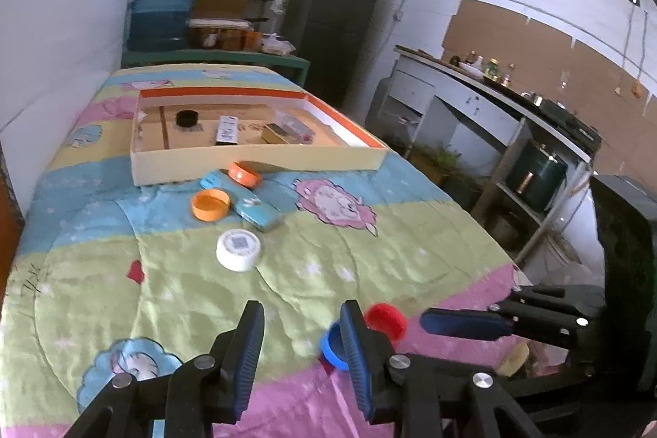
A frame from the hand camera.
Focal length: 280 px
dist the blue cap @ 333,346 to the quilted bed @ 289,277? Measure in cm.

approximately 6.0 cm

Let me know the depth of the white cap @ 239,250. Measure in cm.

approximately 18.5 cm

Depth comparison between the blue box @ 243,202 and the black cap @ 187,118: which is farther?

the black cap

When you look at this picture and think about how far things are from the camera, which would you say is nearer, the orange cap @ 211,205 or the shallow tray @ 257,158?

the orange cap

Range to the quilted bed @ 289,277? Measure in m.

approximately 0.193 m

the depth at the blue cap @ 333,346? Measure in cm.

approximately 15.0 cm

